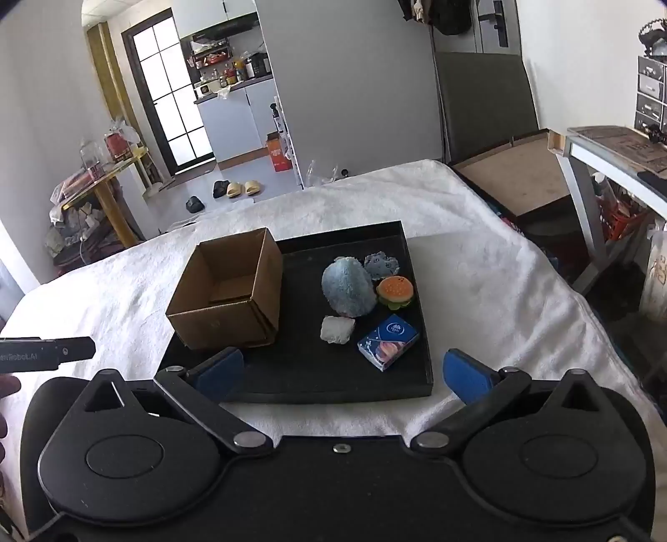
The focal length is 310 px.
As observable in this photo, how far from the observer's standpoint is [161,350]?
46.2cm

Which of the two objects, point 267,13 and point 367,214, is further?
point 267,13

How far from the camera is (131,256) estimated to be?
77.9 cm

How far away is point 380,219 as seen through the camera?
0.639 metres

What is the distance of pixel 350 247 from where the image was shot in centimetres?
56.7

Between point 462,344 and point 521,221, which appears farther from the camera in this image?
point 521,221

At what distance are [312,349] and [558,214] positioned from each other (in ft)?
1.846

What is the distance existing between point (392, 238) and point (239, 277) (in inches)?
11.21

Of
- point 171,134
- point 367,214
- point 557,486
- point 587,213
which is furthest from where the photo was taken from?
point 171,134

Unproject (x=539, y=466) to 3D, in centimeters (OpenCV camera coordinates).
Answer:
(3.7, 3.6, 4.1)

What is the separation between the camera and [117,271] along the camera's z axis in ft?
2.421

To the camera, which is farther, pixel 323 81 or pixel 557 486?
pixel 323 81

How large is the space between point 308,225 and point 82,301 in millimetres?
703

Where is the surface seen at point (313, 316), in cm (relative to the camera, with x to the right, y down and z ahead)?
(-4.4, 6.1, 46.1)

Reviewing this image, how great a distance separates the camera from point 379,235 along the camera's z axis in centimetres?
56.8

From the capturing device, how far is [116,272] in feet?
2.406

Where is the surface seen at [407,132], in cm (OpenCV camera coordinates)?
(36.5, -80.1, 159.7)

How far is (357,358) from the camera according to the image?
389mm

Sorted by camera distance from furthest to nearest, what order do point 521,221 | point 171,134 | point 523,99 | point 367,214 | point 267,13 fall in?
point 171,134
point 267,13
point 523,99
point 367,214
point 521,221

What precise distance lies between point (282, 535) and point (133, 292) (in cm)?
78.9

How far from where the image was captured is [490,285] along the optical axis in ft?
1.389

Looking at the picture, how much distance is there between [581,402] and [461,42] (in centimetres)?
153.5

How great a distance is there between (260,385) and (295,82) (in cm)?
146.6
